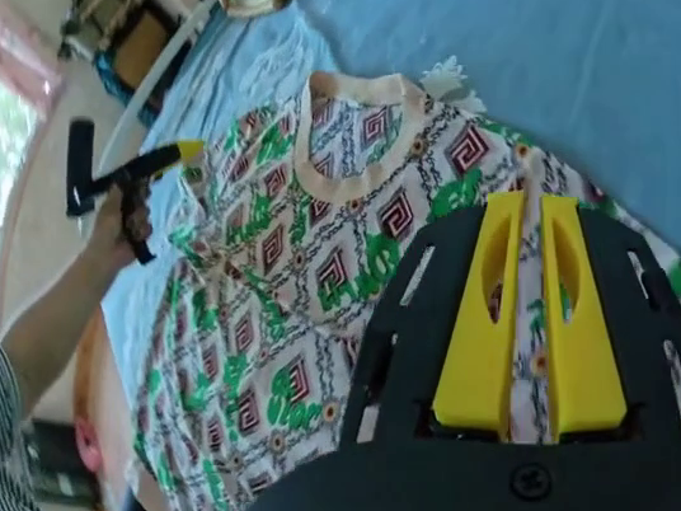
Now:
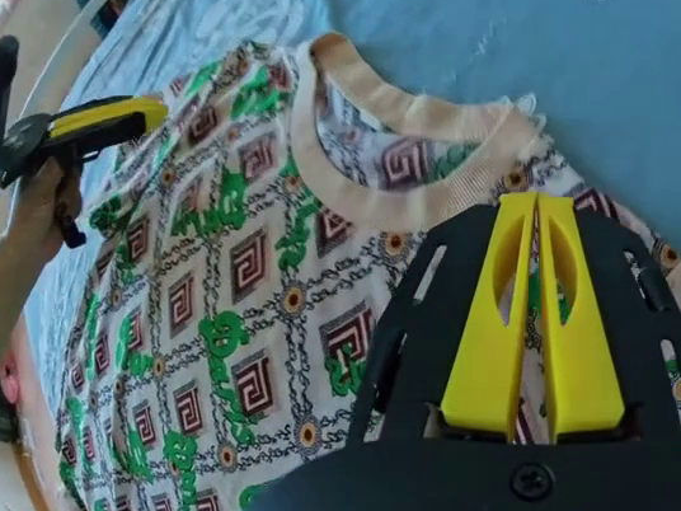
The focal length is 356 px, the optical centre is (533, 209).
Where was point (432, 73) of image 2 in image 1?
[394, 68]
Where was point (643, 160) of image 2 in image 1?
[524, 71]
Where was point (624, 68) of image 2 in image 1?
[512, 22]
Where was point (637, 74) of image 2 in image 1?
[520, 23]
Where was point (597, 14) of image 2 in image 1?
out of view
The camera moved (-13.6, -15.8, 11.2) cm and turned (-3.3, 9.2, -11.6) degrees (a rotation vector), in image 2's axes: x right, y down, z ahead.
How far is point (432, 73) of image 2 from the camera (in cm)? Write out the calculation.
Same point in image 1: (394, 68)
Lens distortion: too large to triangulate
Depth ≈ 33.5 cm
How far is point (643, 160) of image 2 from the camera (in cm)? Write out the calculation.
Same point in image 1: (524, 71)
Lens distortion: small
Corrected for the turn = (524, 71) rotated by (3.3, -9.2, 11.6) degrees = (497, 40)
Parallax in x = 497 - 643 = -146 px
Pixels from centre = 497 - 533 = -36 px
Depth = (focal length · move right - pixels from centre · move ahead) / parallax = (356 · (-13.6) - (-36) · 11.2) / (-146) = (-4841.6 - (-403.2)) / (-146) = -4438.4 / (-146) = 30.4 cm
